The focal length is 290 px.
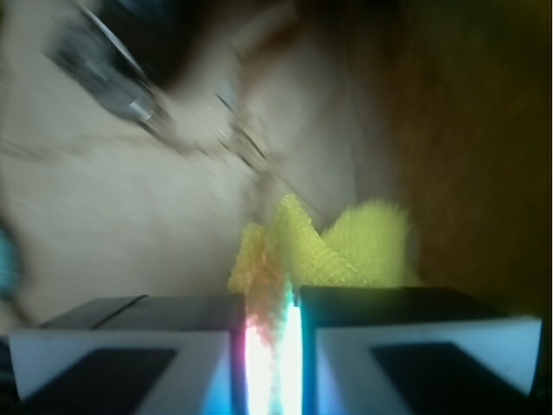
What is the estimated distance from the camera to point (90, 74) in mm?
112

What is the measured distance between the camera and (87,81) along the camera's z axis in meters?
0.113

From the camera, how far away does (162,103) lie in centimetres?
12.3

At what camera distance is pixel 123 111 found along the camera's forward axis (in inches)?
4.69

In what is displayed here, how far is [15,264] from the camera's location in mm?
110

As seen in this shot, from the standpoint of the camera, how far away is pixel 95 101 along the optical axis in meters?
0.116

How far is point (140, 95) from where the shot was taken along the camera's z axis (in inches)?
4.71
